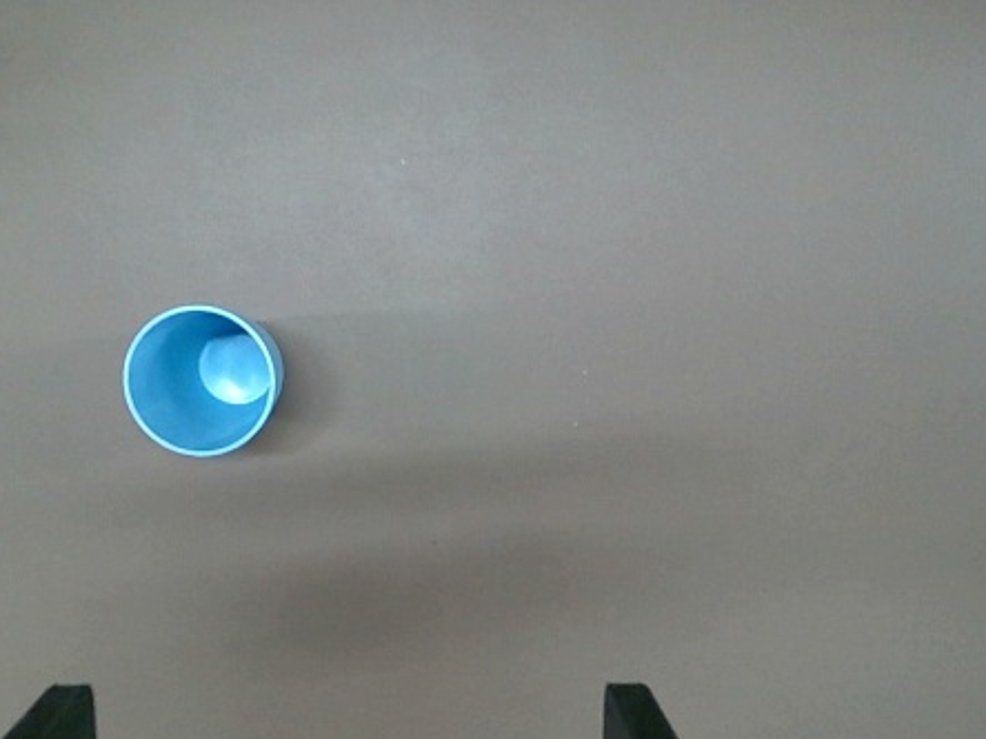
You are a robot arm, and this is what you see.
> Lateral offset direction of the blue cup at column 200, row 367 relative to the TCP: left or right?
left
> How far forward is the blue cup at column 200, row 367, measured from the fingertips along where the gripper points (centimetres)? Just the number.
38.5
